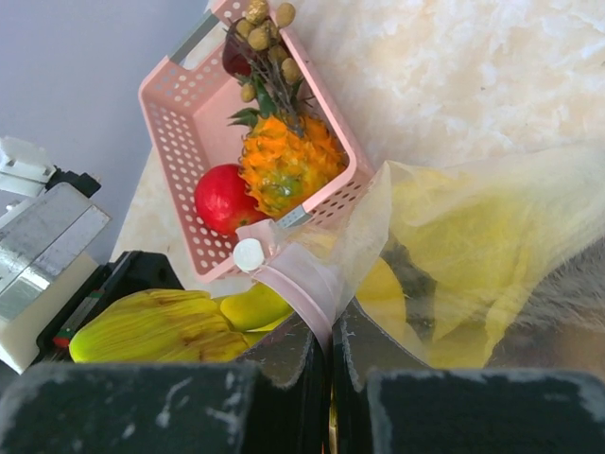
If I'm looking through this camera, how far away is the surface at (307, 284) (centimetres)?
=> 10.9 centimetres
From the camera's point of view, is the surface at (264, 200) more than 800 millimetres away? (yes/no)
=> no
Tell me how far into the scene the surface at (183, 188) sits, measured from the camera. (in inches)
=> 19.5 inches
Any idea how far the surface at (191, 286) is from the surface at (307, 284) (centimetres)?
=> 47.1 centimetres
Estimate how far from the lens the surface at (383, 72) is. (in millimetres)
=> 443 millimetres
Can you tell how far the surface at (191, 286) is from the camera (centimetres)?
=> 55.2 centimetres
